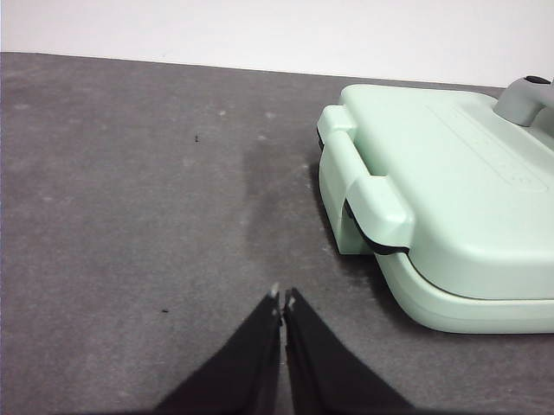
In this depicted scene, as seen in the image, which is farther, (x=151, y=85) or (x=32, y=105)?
(x=151, y=85)

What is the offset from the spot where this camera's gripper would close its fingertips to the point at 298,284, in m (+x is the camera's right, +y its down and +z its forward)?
(0.010, 0.026, 0.161)

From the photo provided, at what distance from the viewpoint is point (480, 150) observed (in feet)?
0.95

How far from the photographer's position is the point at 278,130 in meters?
0.49

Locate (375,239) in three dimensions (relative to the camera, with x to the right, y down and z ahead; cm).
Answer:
(5.5, 1.9, 23.6)

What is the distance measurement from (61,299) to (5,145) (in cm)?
23.1

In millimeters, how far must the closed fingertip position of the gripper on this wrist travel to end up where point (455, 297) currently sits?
131

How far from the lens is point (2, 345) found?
222 millimetres

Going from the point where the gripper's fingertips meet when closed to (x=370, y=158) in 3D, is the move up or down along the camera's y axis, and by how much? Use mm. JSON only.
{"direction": "up", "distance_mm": 67}

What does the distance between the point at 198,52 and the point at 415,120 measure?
1.493 feet

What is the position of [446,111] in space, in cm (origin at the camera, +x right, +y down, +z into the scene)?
(14.3, -8.4, 34.7)

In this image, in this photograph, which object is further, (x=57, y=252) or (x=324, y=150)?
(x=324, y=150)

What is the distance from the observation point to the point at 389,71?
2.360 feet

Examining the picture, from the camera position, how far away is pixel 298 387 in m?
0.10

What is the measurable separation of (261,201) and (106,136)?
0.20 m

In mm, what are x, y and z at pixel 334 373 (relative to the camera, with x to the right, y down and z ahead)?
(10, 32, 75)

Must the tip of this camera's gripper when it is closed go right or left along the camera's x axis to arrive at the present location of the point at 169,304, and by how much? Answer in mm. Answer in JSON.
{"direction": "left", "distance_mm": 75}

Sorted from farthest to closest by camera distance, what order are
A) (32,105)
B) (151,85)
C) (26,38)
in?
(26,38) > (151,85) > (32,105)

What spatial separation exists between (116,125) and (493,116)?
0.39 metres

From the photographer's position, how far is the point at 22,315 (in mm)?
239

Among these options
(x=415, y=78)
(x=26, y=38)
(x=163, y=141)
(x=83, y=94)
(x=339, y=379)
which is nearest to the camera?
(x=339, y=379)

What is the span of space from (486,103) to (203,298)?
0.32 metres

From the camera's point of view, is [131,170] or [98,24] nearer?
[131,170]

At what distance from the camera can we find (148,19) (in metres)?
0.62

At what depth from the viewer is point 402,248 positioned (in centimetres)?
23.4

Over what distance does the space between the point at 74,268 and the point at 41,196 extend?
100mm

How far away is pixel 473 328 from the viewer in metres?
0.23
